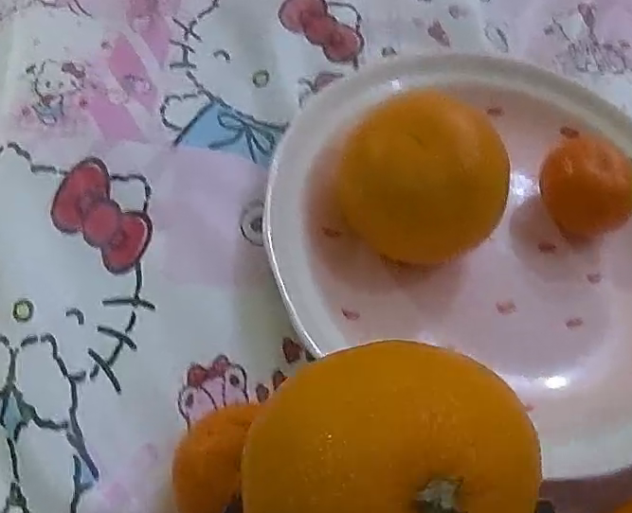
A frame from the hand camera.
Prompt: Tell me whether point (133, 233) is closer to the camera than point (631, 93).
Response: yes

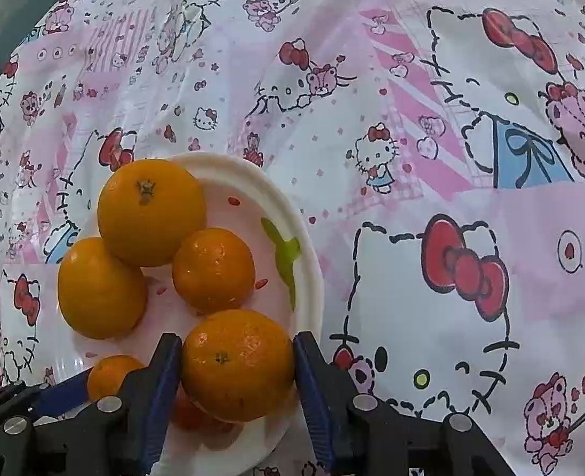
Prompt: Tell me whether point (104, 150) is closer to the camera than point (474, 173).
Response: no

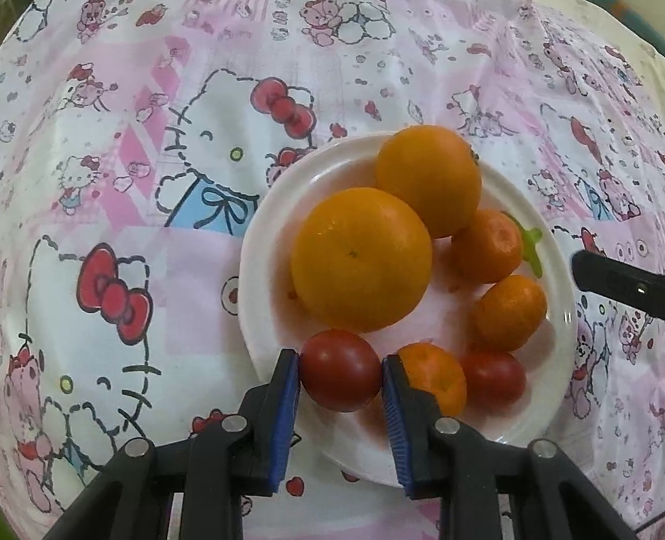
Prompt: Tell me whether point (536, 84) is closer to the camera than point (464, 433).
Response: no

